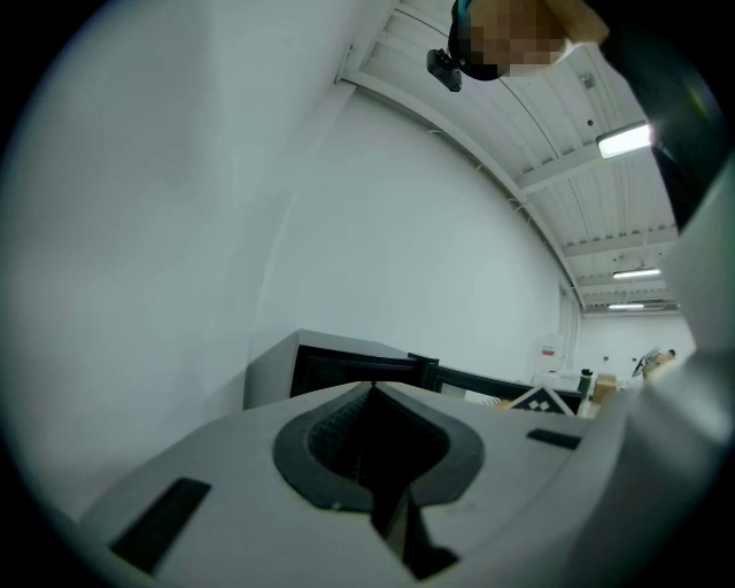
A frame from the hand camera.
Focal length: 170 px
What distance is pixel x=513, y=391 from the camera at in meters? Reply in plain English.
The estimated depth of pixel x=513, y=391 from the camera is 0.291 metres.

Tell me the distance from the camera to pixel x=527, y=244. Measure in meters. Reply in plain English.
Along the camera's viewing axis, pixel x=527, y=244 is 1.632 metres out.

Would pixel x=501, y=348 be farther from the viewpoint than pixel x=411, y=175? True or false?
true

whats closer to the camera pixel x=335, y=155 or pixel x=450, y=329
Reply in plain English.
In this photo, of pixel x=335, y=155 and pixel x=450, y=329, the one closer to the camera is pixel x=335, y=155.

What's the range from the camera to pixel x=234, y=396 in meters? Reply in plain English.
The estimated depth of pixel x=234, y=396 from the camera is 0.507 metres.

Checking: how far is pixel x=513, y=391 from pixel x=501, y=348 in meters? Reply in plain English.
The segment joining pixel x=513, y=391 and pixel x=501, y=348 has a length of 1.298 metres.

How far is pixel x=234, y=396 located from pixel x=411, y=175 in meters? Reply in plain English.
Straight-line distance, pixel x=234, y=396 to pixel x=411, y=175: 1.494 metres.

